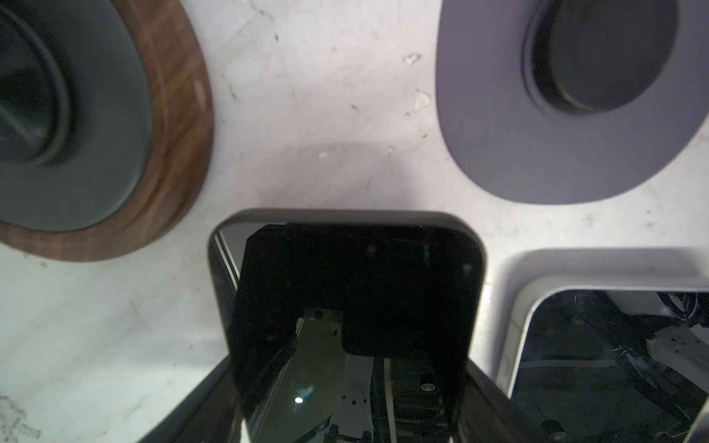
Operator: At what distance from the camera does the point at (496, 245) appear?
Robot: Roughly 0.09 m.
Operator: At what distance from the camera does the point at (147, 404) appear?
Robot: Roughly 0.10 m.
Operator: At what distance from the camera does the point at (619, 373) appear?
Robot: Roughly 0.09 m.
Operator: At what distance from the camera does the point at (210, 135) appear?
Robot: Roughly 0.07 m.
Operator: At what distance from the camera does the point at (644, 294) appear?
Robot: Roughly 0.08 m.
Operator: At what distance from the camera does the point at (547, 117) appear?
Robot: Roughly 0.07 m.
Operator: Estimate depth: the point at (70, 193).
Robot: The depth is 0.07 m.
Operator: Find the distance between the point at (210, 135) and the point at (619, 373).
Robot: approx 0.16 m
